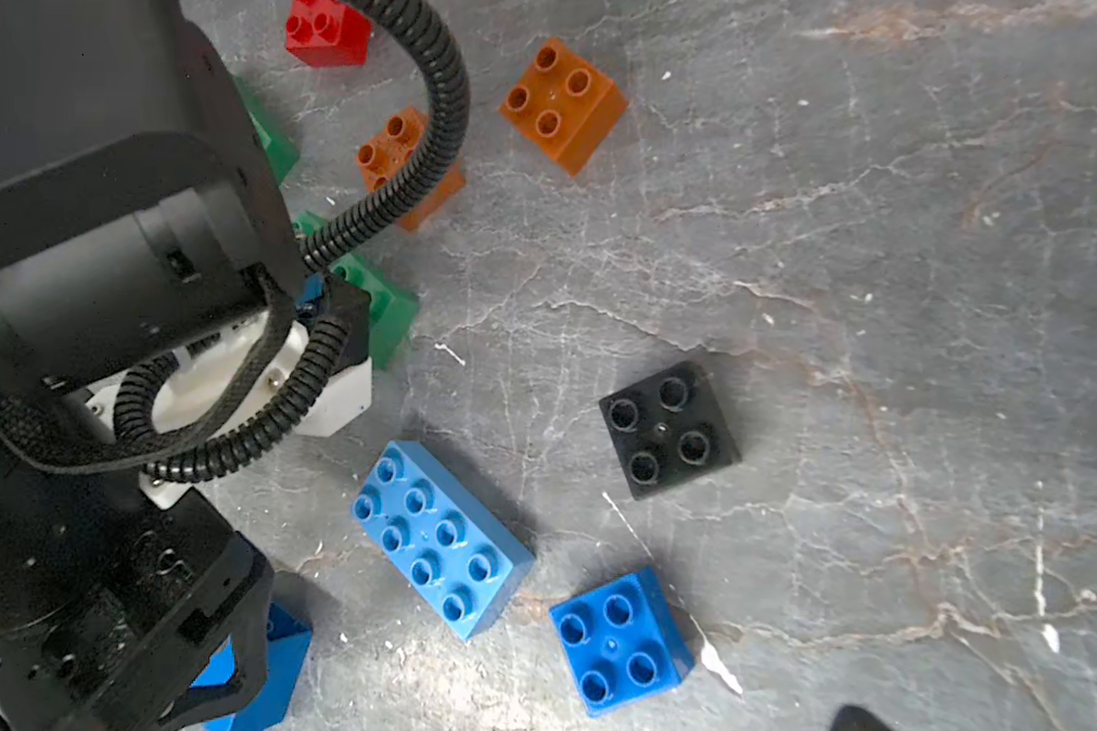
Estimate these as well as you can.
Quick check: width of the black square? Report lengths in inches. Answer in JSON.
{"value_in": 1.3}
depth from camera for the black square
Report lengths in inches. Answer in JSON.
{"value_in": 8.8}
